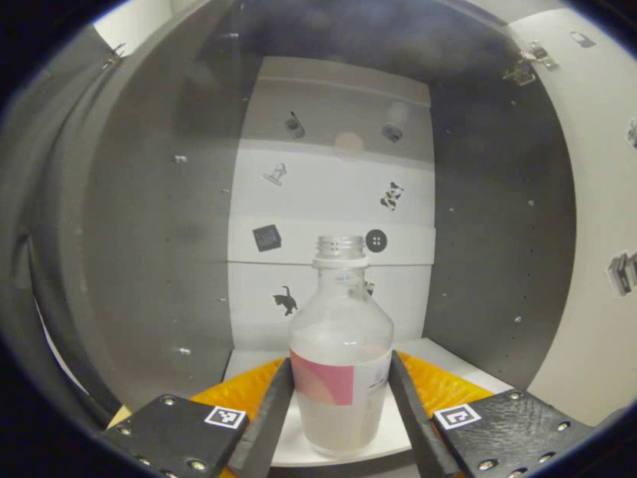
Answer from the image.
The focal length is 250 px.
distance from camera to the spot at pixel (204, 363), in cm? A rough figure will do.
22 centimeters
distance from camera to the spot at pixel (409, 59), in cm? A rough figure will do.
36 centimeters
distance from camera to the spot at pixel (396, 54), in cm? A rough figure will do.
35 centimeters
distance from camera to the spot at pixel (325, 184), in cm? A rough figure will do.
43 centimeters
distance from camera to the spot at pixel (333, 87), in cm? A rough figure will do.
43 centimeters
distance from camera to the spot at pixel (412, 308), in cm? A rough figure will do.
46 centimeters
